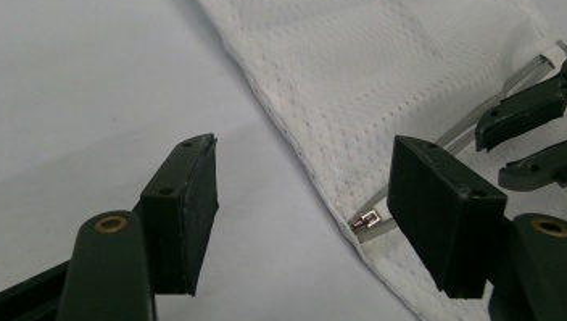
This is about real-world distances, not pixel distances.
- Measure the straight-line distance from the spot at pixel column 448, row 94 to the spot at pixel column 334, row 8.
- 3.5 inches
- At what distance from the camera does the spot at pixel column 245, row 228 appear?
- 5.9 inches
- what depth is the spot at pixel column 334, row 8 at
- 8.7 inches
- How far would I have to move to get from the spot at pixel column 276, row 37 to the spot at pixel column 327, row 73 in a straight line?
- 1.4 inches
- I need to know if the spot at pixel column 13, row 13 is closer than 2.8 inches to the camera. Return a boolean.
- false
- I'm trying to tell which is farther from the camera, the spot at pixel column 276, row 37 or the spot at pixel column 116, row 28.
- the spot at pixel column 276, row 37
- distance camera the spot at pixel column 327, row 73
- 7.8 inches
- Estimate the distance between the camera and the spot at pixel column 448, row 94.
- 8.6 inches
